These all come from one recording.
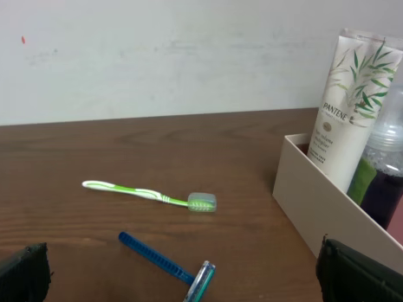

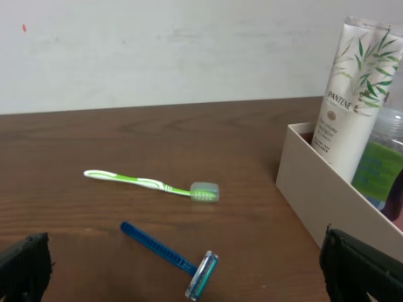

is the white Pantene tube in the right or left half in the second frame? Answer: right
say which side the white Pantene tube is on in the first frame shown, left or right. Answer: right
